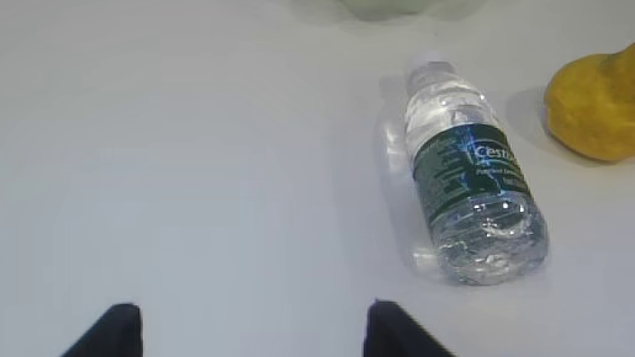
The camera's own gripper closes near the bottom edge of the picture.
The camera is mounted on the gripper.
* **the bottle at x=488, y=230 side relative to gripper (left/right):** Right.
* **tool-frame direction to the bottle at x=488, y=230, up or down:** Down.
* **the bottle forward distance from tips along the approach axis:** 205 millimeters.
